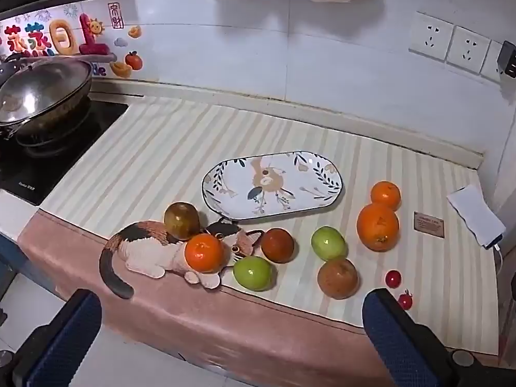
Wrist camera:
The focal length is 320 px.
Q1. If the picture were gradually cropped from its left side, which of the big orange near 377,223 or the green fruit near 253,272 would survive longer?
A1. the big orange

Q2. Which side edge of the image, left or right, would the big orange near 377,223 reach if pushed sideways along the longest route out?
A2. left

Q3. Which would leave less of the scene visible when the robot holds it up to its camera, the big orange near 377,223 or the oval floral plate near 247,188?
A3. the oval floral plate

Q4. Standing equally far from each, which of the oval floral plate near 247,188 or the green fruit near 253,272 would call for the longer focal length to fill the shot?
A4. the green fruit

